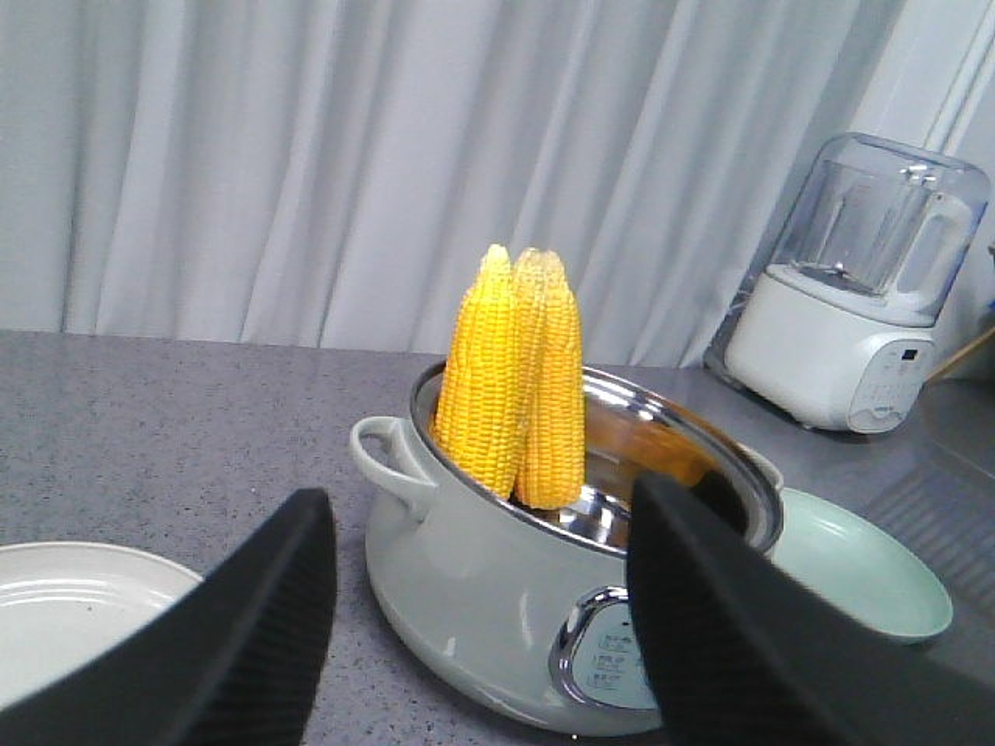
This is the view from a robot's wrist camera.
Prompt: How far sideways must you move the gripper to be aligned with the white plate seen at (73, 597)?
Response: Best guess: 21.4 cm left.

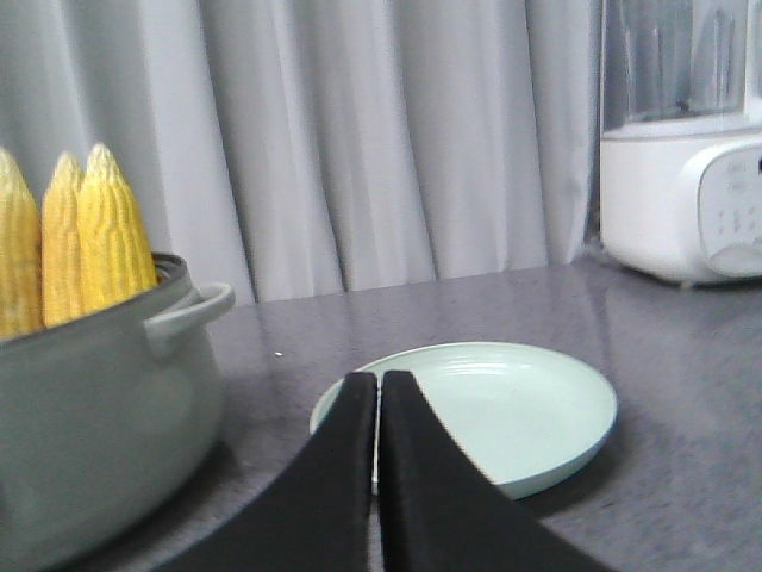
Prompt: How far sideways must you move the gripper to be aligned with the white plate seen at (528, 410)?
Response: Best guess: 10.4 cm right.

